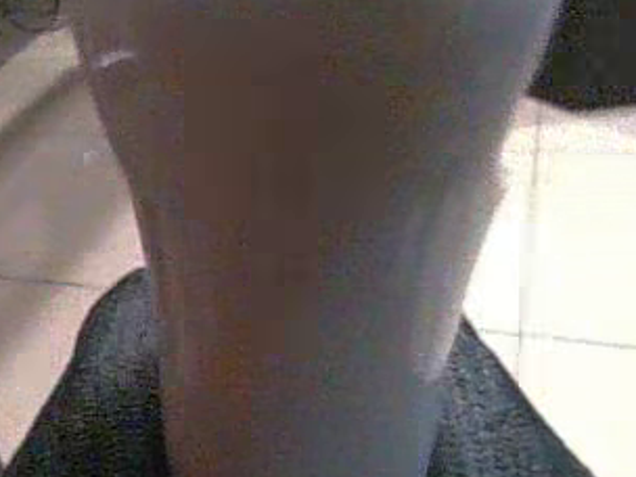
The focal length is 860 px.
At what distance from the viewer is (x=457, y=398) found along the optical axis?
0.227 feet

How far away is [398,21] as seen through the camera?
0.169 feet

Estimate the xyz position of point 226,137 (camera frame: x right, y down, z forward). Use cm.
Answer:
(-0.6, -0.6, 5.4)

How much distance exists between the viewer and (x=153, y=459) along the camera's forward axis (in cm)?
6.1

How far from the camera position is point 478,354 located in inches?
2.93

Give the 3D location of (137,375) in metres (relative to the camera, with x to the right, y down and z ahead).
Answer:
(-0.014, 0.011, 0.065)

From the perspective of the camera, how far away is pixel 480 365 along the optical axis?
7.3cm

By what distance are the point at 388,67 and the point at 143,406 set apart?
31 mm

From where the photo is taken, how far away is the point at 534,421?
70 mm

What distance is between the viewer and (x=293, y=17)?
0.051m

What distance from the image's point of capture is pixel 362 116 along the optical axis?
5.4 centimetres

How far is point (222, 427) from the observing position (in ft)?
0.179

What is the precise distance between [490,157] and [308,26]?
1.7 centimetres

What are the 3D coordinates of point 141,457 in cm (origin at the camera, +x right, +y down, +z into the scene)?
(-1.3, 1.6, 6.1)
